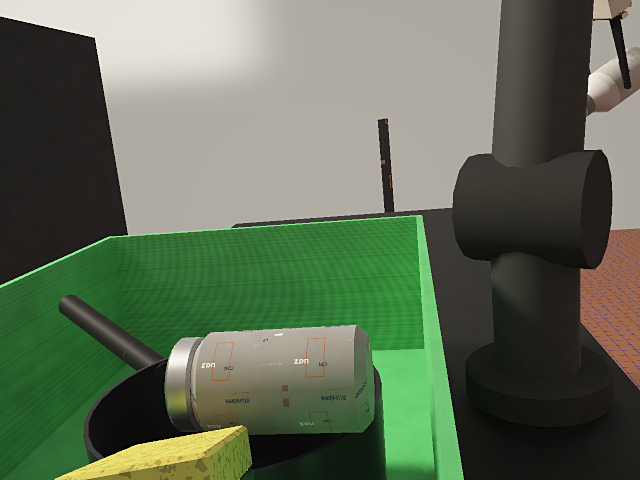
Straight-line distance, the bottle at [612, 83] to pixel [15, 322]: 72.4 centimetres.
Of the jar at [273, 381] and the bottle at [612, 83], the one nearer the lens is the jar.
Of the pair pixel [325, 253] and pixel [578, 294], the one farther out is pixel [325, 253].
Given pixel [90, 230] and pixel [15, 322], the farther one from the lens is pixel [90, 230].
Between pixel [42, 106] and pixel [330, 436], the distance is 126.7 centimetres.
Looking through the camera, pixel [216, 269] is about 74.8 centimetres away.
distance from the jar at [273, 381] to pixel [578, 294] is roughly 36.1 centimetres
The estimated distance from pixel [90, 230] to pixel [325, 253] is 110.6 centimetres.
